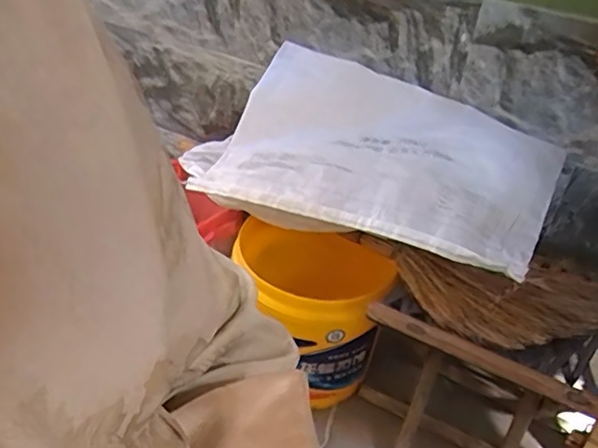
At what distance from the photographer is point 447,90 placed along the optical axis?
90.4 cm

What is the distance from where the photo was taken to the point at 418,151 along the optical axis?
825mm

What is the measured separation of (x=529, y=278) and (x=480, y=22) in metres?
0.38

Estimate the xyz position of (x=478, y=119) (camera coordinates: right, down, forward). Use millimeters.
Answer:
(269, -157, 869)

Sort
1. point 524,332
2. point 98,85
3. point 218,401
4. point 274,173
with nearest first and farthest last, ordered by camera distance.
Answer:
point 98,85
point 218,401
point 524,332
point 274,173

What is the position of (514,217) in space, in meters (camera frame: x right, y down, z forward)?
(0.269, -0.009, 0.725)

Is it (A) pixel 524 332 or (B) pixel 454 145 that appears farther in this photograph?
(B) pixel 454 145

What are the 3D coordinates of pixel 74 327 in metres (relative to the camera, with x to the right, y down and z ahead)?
(-0.068, 0.031, 0.175)

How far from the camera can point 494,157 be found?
79.0 cm

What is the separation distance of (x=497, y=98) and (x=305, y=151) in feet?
0.99

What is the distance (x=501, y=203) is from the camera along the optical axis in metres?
0.74

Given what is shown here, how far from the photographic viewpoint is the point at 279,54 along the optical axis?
3.213ft

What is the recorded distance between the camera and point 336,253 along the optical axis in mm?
997

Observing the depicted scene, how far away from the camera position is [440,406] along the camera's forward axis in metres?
0.97

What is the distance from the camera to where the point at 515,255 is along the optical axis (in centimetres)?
68.8

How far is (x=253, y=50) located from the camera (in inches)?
41.45

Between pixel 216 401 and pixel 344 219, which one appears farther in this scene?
pixel 344 219

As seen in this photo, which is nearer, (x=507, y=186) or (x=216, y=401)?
(x=216, y=401)

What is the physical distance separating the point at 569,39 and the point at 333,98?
35.5 centimetres

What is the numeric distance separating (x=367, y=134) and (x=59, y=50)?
745mm

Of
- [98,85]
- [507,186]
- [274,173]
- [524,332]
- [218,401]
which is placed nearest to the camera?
[98,85]

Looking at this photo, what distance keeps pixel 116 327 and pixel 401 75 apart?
82.4cm

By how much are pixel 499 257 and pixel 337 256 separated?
365 mm
